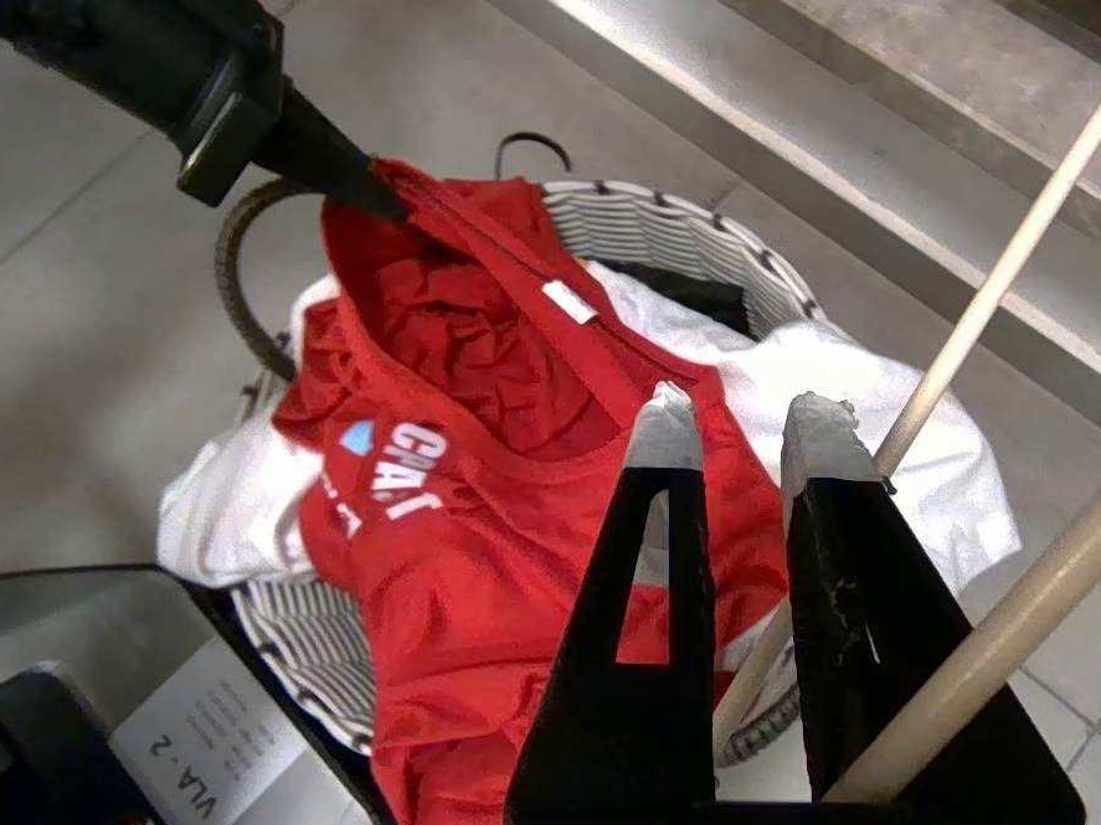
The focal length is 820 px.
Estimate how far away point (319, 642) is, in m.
0.484
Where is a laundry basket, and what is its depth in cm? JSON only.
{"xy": [623, 221], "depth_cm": 51.5}
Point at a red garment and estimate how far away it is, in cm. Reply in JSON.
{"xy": [463, 398], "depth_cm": 41.5}
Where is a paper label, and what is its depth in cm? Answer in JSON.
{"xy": [209, 742], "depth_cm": 51.1}
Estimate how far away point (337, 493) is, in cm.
41.8
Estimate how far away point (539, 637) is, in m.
0.400
